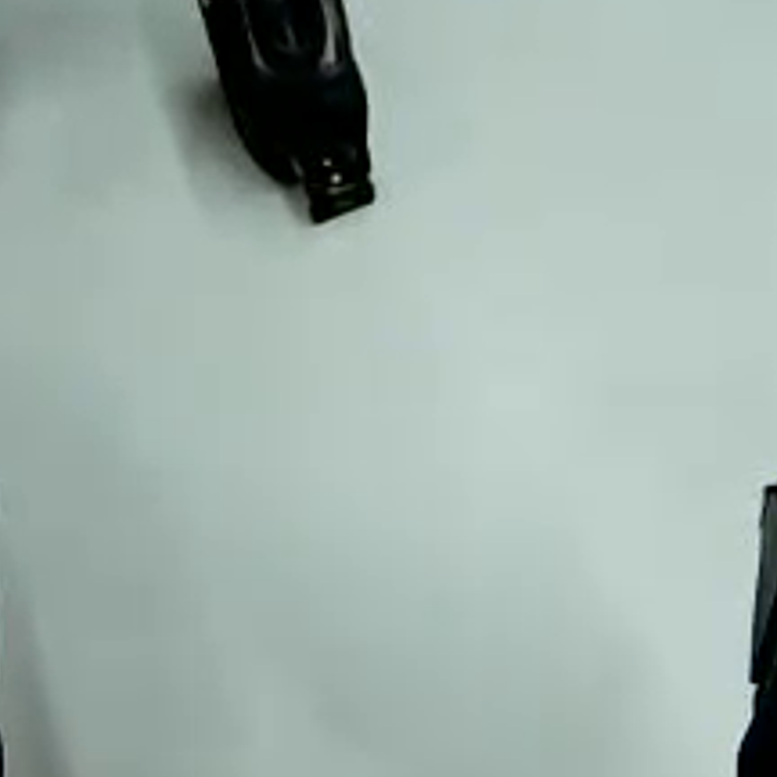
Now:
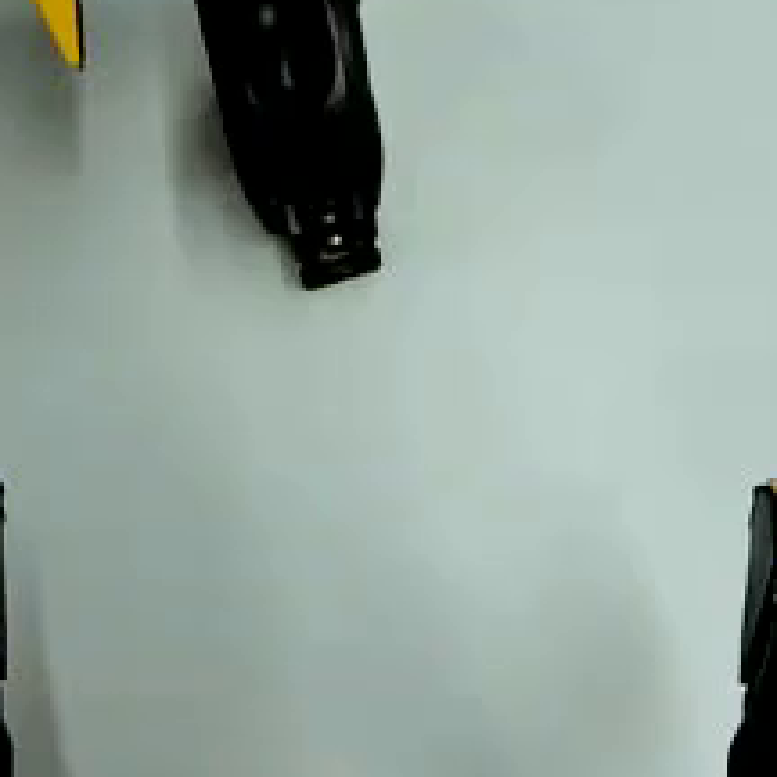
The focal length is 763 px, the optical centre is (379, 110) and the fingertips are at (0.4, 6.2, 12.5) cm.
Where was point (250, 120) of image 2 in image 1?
[251, 83]
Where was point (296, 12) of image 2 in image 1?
out of view
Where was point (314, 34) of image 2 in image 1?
[309, 4]
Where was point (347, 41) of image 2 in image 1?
[333, 12]
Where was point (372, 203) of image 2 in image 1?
[361, 145]
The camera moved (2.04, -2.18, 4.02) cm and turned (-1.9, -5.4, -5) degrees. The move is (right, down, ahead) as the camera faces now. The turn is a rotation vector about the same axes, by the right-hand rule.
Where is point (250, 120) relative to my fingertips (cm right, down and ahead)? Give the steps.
Same point in image 1: (251, 83)
Lens distortion: small
Corrected for the turn = (251, 83) rotated by (1.9, 5.4, 5) degrees = (328, 50)
Parallax in x = 328 - 250 = 78 px
Pixels from centre = 328 - 379 = -51 px
Depth = (focal length × move right - pixels from centre × move ahead) / parallax = (763 × 2.04 - (-51) × 4.02) / 78 = (1556.52 - (-205.02)) / 78 = 1761.54 / 78 = 22.6 cm
Right of the camera = (x - centre x) × depth / focal length = (250 - 379) × 22.6 / 763 = -3.8 cm
Down from the camera = (y - centre y) × depth / focal length = (120 - 110) × 22.6 / 763 = 0.3 cm
From the fingertips = (right, down, depth) - fingertips = (-3.8, 0.3, 22.6) - (0.4, 6.2, 12.5) = (-4.2, -5.9, 10.1) cm
If I closed now, would that point be between the fingertips? no
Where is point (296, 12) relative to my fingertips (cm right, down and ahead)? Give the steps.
Same point in image 1: out of view, so can't triangulate
Depth ≈ 20.6 cm
Right of the camera = (x - centre x) × depth / focal length = (296 - 379) × 20.6 / 763 = -2.2 cm
Down from the camera = (y - centre y) × depth / focal length = (12 - 110) × 20.6 / 763 = -2.6 cm
From the fingertips = (right, down, depth) - fingertips = (-2.2, -2.6, 20.6) - (0.4, 6.2, 12.5) = (-2.6, -8.8, 8.1) cm
If I closed now, would that point be between the fingertips? no
